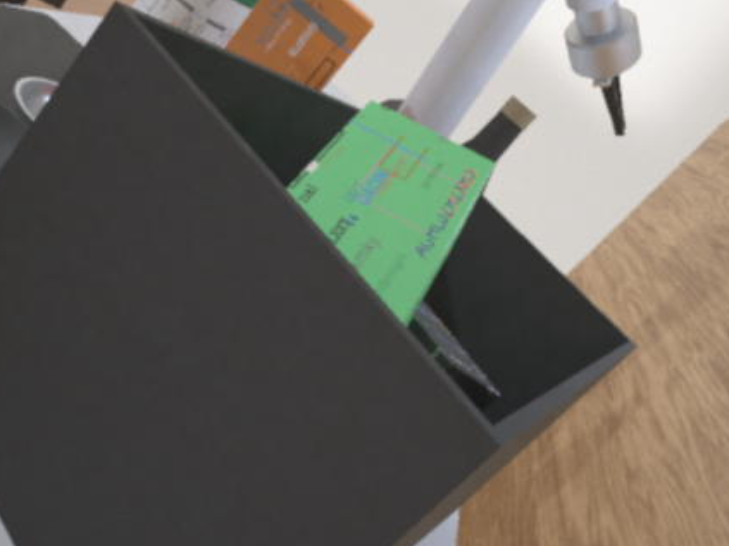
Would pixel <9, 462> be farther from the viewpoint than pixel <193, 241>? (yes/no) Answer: yes
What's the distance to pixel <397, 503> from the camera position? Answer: 20.6 cm
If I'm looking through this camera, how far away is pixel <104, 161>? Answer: 25.6 cm
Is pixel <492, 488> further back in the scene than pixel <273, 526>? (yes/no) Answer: yes
